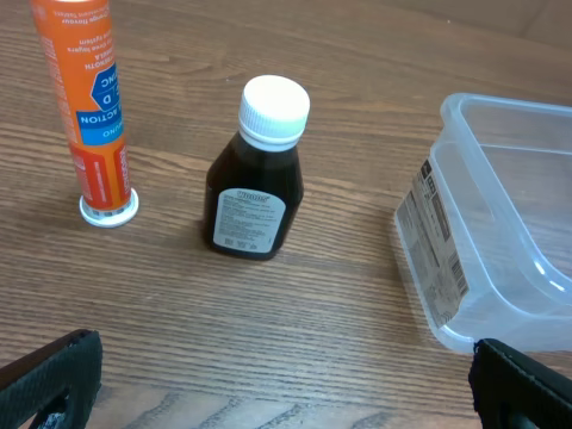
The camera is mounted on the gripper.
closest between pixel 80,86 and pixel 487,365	Pixel 487,365
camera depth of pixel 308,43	424 mm
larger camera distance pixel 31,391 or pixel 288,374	Pixel 288,374
